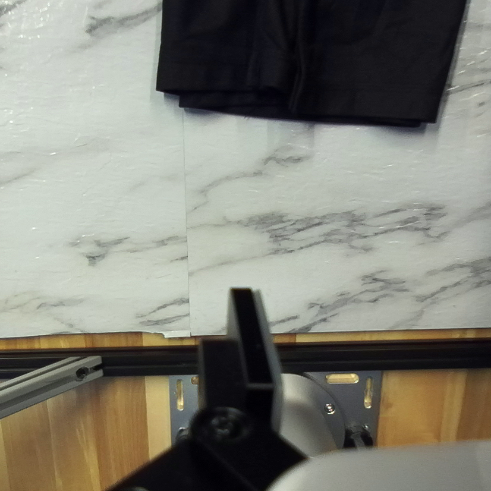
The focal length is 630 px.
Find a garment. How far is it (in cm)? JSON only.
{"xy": [324, 49], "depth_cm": 45.1}
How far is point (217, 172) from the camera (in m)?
0.493
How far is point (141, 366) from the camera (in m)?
0.539
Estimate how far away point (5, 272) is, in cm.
52.5
